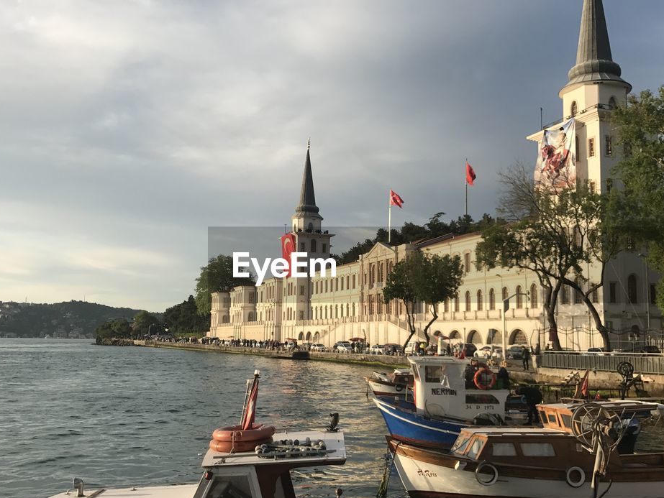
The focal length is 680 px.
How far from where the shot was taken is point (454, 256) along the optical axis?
72.7 metres

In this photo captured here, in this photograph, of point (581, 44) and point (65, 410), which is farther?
point (581, 44)

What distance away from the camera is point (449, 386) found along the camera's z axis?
23.9 meters

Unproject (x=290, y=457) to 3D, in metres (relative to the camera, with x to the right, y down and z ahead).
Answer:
(-0.54, 2.77, 8.98)

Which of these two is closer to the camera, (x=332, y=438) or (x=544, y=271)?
(x=332, y=438)

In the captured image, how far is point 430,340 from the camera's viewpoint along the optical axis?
77.4 metres

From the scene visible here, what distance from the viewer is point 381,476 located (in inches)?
818

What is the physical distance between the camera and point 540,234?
46369 mm

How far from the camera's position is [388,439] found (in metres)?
19.3

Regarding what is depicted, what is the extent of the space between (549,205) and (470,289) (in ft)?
94.5

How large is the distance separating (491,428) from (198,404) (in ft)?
88.0

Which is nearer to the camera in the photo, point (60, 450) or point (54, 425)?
point (60, 450)

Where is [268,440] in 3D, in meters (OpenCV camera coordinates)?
(-0.89, 2.70, 9.52)

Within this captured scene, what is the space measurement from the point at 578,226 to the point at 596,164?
14.7 meters

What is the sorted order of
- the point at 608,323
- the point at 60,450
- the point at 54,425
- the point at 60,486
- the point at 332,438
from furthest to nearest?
1. the point at 608,323
2. the point at 54,425
3. the point at 60,450
4. the point at 60,486
5. the point at 332,438

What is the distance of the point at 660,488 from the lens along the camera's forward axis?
1665cm

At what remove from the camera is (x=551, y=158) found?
203 ft

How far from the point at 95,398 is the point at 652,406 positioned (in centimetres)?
3559

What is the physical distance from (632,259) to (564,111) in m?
15.4

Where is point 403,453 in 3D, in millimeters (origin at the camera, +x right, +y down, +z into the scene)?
(1944, 5563, 18356)

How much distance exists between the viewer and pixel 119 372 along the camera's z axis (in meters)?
74.3

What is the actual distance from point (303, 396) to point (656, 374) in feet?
69.7

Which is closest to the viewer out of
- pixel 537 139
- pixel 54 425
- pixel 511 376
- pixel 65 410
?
pixel 54 425
